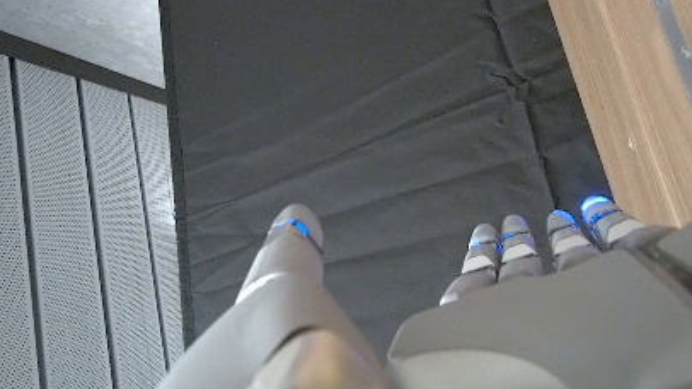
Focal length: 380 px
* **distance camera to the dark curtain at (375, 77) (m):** 0.71
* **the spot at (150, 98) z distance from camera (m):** 1.90
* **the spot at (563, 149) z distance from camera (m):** 0.53
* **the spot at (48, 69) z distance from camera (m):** 1.55
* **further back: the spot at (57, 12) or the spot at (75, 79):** spot at (75, 79)
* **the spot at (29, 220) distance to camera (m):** 1.37
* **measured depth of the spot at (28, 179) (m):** 1.40
